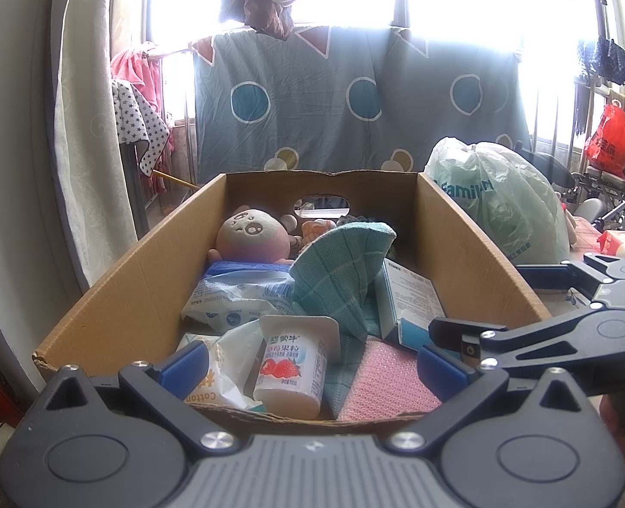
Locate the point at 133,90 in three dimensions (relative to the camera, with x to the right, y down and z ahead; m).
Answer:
(-0.659, -0.616, 0.940)

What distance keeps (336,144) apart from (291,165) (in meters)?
0.251

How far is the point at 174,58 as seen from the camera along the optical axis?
4.808 ft

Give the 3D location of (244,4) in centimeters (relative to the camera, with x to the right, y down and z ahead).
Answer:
(-23.7, -89.1, 86.3)

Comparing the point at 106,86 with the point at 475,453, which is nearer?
the point at 475,453

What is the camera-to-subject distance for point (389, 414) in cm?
18.7

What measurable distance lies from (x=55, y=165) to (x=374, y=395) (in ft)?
2.203

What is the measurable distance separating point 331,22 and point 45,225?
148.6 cm

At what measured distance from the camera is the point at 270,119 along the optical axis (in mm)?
1511

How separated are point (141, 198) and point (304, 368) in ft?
3.773

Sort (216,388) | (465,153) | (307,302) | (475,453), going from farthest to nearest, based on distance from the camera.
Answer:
1. (465,153)
2. (307,302)
3. (216,388)
4. (475,453)

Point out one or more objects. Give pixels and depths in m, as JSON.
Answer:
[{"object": "pink plush toy", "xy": [252, 236], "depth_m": 0.356}, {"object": "cardboard box", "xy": [108, 288], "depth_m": 0.175}, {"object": "pink sponge cloth", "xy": [384, 383], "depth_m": 0.209}, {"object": "dotted blue sheet", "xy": [353, 98], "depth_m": 1.425}, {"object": "blue-white carton", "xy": [409, 305], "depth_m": 0.270}, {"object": "yogurt cup", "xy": [291, 366], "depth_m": 0.206}]

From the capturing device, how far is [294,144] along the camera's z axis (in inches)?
61.11

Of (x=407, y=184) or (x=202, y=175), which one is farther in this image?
(x=202, y=175)

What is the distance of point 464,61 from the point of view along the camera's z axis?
1253mm

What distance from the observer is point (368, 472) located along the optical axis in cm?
4.9

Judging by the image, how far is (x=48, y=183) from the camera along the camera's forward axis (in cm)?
49.3

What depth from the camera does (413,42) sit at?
4.144ft
